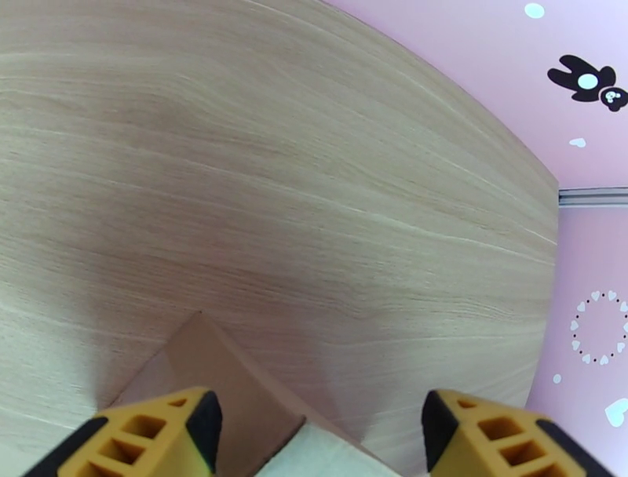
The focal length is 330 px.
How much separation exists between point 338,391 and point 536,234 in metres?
0.459

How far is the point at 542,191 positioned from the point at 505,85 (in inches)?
10.80

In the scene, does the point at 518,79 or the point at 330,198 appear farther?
the point at 518,79

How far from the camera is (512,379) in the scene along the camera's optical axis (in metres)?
0.489

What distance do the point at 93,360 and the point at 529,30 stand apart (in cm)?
49.9

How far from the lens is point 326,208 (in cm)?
27.5

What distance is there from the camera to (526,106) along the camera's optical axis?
1.214 ft

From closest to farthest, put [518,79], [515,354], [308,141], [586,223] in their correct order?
[308,141] → [518,79] → [515,354] → [586,223]

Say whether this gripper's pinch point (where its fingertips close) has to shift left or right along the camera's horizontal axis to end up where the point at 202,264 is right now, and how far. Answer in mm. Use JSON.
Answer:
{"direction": "left", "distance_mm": 86}

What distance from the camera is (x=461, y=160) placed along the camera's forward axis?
1.216ft

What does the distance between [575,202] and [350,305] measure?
66.9 centimetres

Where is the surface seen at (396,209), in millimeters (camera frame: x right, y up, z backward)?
(76, 34, -316)

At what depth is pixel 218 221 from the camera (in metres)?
0.231

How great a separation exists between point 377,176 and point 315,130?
7.5 cm

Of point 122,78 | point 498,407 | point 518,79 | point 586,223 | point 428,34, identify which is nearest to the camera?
point 498,407

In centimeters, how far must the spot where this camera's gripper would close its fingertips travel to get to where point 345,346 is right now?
20.6

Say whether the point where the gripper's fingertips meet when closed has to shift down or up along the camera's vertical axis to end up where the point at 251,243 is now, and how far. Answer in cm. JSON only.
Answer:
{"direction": "up", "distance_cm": 4.9}

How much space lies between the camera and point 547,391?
0.571 m

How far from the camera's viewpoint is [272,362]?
25.5 cm

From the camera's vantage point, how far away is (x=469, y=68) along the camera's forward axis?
0.335 metres

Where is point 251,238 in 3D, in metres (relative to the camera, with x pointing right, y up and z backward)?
(-0.050, 0.004, -0.244)

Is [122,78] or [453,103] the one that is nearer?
[122,78]

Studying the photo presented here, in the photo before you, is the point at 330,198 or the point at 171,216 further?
the point at 330,198

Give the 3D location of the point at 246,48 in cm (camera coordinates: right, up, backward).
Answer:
(-6.0, 16.3, -23.3)

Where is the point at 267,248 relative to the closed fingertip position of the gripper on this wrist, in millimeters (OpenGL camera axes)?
(-42, 45, -161)

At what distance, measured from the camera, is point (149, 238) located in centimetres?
20.6

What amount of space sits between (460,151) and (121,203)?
1.206 ft
